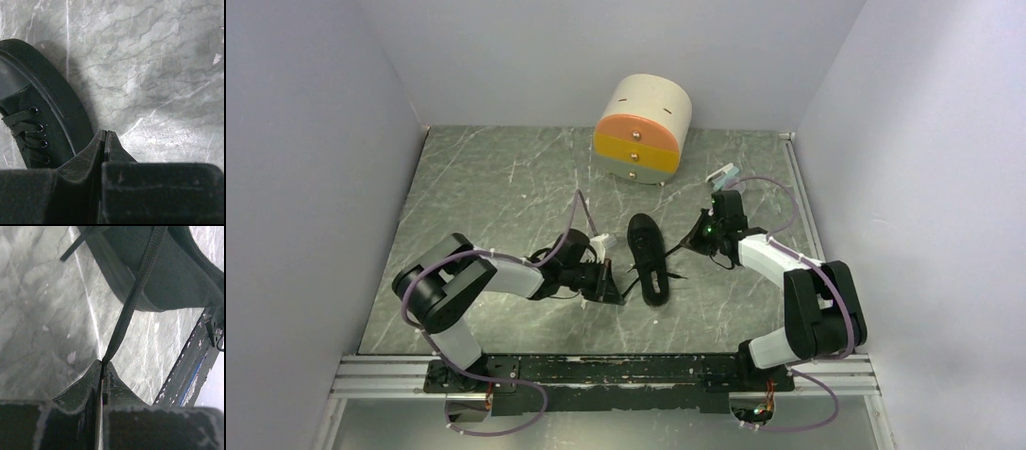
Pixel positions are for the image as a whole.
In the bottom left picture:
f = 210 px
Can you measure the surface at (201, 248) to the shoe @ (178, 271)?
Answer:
159 mm
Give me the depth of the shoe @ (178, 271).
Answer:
136 mm
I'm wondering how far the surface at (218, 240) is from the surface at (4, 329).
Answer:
316 mm
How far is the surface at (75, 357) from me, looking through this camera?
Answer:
144 mm
